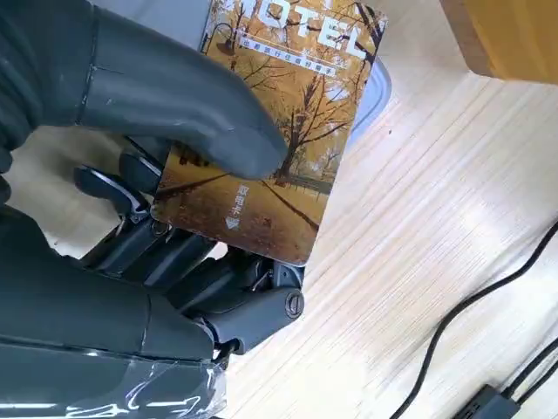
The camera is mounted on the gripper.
From this vantage point, how far off is the card at pixel column 313, row 144? (in inches) Answer: 5.0
In the actual world, the point at column 433, row 351 is how far from the card at pixel column 313, row 144? (in inches) Answer: 9.9
From this vantage point, how far off is the point at column 105, row 181? (in inches) Answer: 5.5
Work out how far the point at column 433, row 351 is from the camera's viewpoint. (in inches) Answer: 12.0
Let me know the depth of the point at column 419, row 101. (in inches) Answer: 8.4
How much distance separates the camera from the point at column 396, row 200? (in inches) Answer: 9.3
